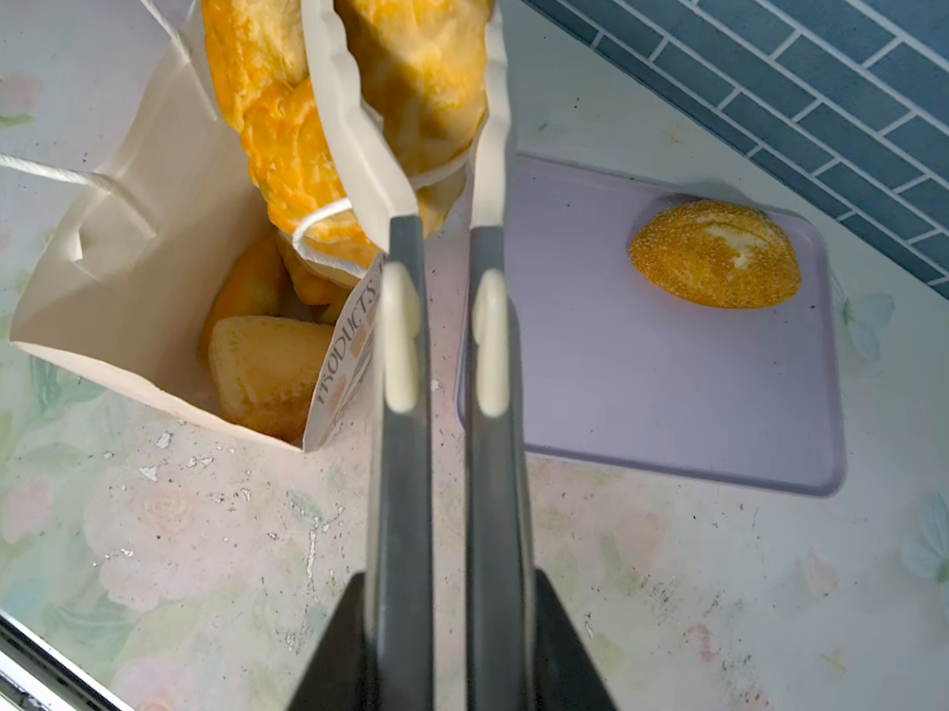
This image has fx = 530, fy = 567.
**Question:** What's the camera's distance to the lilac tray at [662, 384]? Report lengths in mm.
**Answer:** About 511 millimeters.

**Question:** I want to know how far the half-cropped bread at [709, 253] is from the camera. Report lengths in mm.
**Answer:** Somewhere near 500 millimeters.

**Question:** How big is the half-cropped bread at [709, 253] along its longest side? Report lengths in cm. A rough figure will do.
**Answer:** close to 16 centimeters

